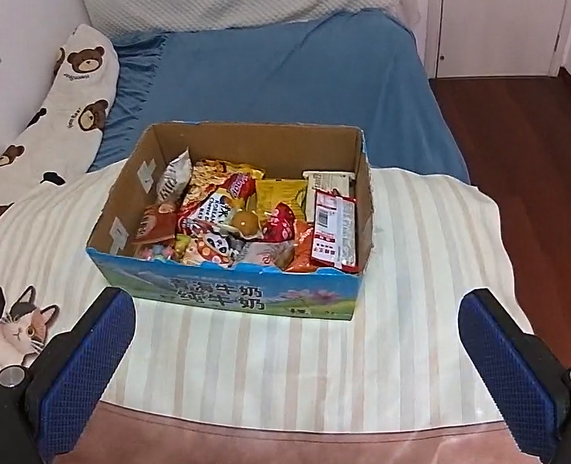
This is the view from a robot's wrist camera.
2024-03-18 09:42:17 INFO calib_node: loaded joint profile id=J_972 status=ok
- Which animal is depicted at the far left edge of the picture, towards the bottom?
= A cat
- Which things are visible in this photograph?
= The photograph shows an open cardboard box of packaged snacks, a striped cover, blue fabric, bear-patterned fabric, a cat figure, a dark reddish floor, a pale door and two gripper fingers.
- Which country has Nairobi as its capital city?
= Kenya
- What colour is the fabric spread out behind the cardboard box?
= Blue
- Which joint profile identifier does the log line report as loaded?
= The log line reports the joint profile identifier J_972.
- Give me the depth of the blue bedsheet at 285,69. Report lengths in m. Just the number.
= 1.41
